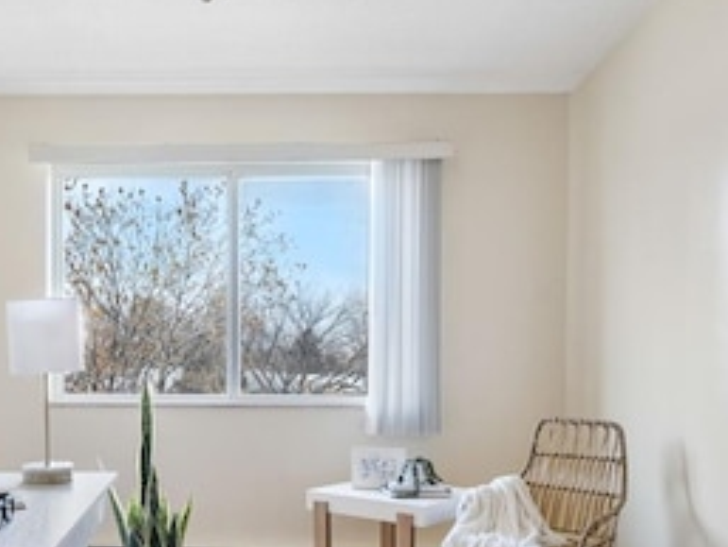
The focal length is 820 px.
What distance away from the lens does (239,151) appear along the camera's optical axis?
4276mm

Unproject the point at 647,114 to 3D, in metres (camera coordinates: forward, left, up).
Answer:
(3.86, -1.11, 0.62)

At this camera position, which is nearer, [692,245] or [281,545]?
[692,245]

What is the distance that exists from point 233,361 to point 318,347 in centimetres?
45

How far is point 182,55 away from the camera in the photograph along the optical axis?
3908 millimetres

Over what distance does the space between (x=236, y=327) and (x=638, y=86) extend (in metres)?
2.09

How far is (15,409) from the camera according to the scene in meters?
3.98

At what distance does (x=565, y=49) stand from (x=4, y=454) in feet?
11.0

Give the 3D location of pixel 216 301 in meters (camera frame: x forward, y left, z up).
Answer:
(4.31, 0.79, -0.15)

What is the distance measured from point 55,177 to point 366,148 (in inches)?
63.7

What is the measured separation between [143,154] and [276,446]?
165 centimetres

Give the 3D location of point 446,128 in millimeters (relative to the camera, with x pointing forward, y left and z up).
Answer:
(4547, -370, 715)

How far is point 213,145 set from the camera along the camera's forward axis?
14.0 feet

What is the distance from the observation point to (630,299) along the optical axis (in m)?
3.91

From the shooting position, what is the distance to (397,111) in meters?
4.51

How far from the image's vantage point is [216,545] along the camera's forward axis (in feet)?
13.3

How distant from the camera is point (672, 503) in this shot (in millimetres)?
3469

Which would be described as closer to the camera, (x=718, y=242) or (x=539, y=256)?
(x=718, y=242)

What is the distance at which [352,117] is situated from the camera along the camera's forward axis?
4.46m

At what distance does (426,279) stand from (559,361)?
0.83 meters

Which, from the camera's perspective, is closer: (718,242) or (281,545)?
(718,242)
